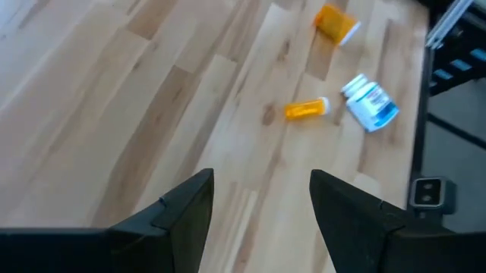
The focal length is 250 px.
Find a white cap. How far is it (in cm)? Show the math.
Pixel: (358, 82)
Edge pixels: (343, 94), (364, 77)
Size in the image = sqrt((364 - 343)^2 + (94 - 77)^2) = 27 px
Real size ≈ 3.9 cm
Depth = focal length * real size / size in the image = 250 * 3.9 / 27 = 36.1 cm
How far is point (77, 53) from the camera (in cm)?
31.4
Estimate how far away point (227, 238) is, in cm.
30.0
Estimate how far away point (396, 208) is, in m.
0.070
